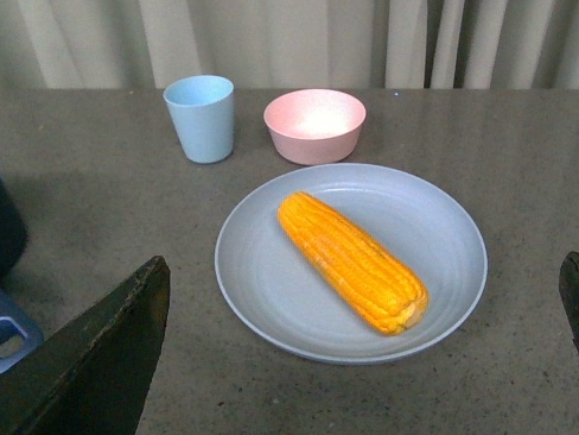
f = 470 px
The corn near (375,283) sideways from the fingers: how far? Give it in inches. I'd say 1.1 inches to the right.
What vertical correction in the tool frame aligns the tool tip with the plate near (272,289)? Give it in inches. The gripper should go 8.3 inches down.
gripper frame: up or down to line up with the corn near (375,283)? It's down in the gripper's frame.
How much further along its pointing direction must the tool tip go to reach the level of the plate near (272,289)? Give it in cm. About 20.3 centimeters.
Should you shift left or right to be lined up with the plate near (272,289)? I'm going with left.
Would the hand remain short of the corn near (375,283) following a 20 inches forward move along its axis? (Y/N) N.
